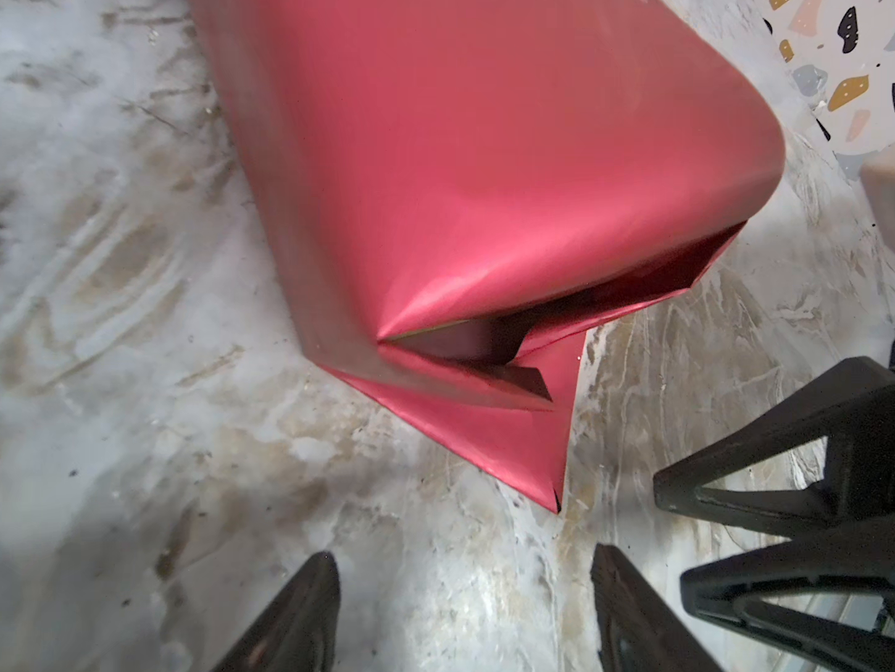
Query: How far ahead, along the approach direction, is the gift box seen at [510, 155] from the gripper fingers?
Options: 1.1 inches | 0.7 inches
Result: 1.1 inches
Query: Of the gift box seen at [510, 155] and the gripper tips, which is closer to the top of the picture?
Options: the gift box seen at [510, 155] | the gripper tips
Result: the gift box seen at [510, 155]
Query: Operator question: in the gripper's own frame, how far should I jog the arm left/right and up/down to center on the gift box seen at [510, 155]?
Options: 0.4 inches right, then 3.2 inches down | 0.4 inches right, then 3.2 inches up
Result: 0.4 inches right, then 3.2 inches up
